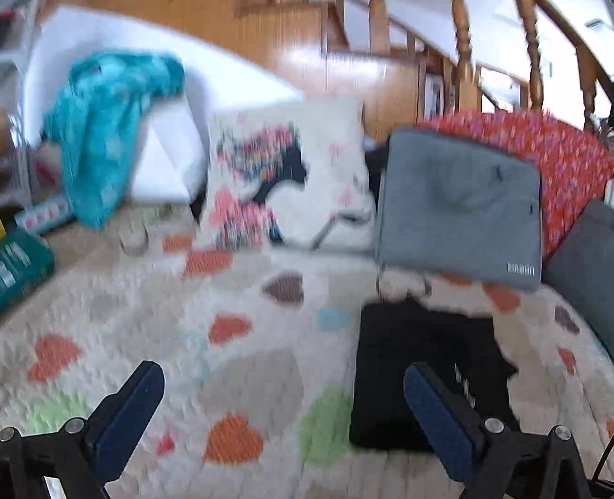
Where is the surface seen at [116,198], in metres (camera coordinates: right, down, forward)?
(-0.440, -0.132, 0.556)

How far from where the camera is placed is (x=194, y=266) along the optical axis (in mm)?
493

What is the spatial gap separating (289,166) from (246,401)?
0.414 metres

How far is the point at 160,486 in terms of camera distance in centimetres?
15.9

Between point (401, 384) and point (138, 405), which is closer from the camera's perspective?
point (138, 405)

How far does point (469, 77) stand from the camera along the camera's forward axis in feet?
1.853

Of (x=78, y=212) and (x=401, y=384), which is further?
(x=78, y=212)

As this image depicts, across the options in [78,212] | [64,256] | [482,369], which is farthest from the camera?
[78,212]

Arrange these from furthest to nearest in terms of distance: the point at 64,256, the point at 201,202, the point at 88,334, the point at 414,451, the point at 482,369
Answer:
the point at 201,202
the point at 64,256
the point at 88,334
the point at 482,369
the point at 414,451

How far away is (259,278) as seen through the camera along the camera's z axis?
48.1 cm

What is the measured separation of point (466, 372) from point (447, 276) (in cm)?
27.8

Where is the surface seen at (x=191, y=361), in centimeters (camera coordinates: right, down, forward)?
(-14.1, 13.5, 31.0)

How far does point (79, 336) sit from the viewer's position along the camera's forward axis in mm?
299

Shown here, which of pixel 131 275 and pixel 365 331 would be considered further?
pixel 131 275

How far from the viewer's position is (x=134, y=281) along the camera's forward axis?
1.411ft

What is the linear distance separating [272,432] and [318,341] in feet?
0.476

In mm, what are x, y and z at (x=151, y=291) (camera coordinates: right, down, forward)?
(-257, 65, 420)

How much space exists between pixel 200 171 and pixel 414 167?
0.508 meters

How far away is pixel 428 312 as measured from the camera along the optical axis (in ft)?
1.115

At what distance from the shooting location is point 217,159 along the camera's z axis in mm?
575

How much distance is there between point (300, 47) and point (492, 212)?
608mm

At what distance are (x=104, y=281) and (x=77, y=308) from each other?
7.3 centimetres

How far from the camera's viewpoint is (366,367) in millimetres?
263
